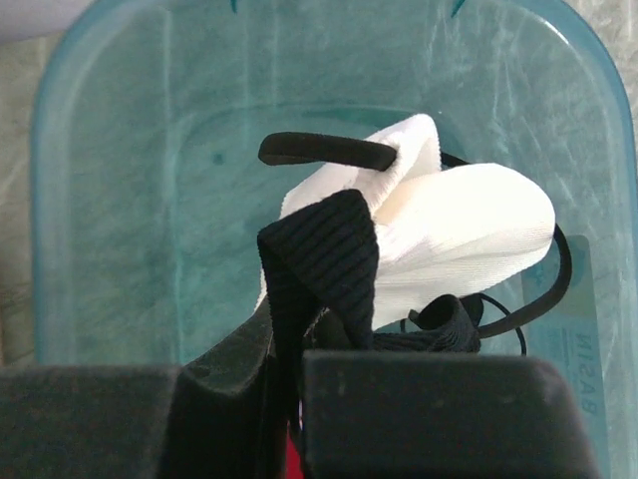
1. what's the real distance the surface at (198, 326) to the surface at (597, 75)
23.7 cm
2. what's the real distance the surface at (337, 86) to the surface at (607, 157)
14.8 cm
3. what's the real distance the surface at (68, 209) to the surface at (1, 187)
10.5 cm
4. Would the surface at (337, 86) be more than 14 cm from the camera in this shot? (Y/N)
Y
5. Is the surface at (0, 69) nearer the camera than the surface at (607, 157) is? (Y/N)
N
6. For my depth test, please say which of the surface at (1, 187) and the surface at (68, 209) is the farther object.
the surface at (1, 187)
